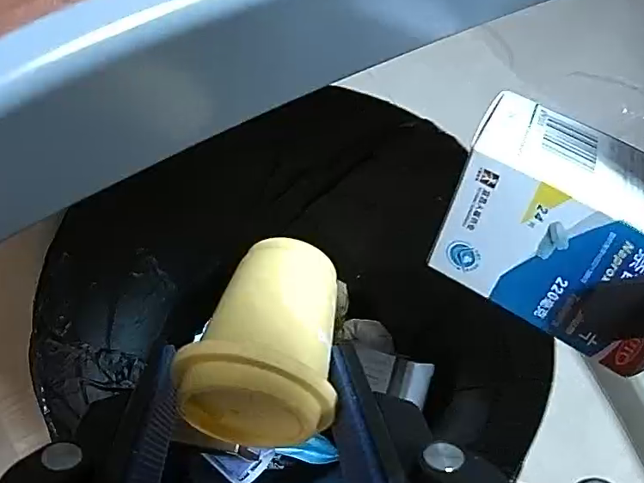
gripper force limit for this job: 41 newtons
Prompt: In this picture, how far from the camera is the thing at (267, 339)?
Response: About 10.4 centimeters from the camera.

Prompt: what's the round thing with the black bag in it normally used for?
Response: it's used for collecting trash.

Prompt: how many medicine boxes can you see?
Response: there is one medicine box.

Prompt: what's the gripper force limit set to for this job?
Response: the gripper force limit is 41 newtons.

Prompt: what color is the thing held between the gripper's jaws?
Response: pale yellow

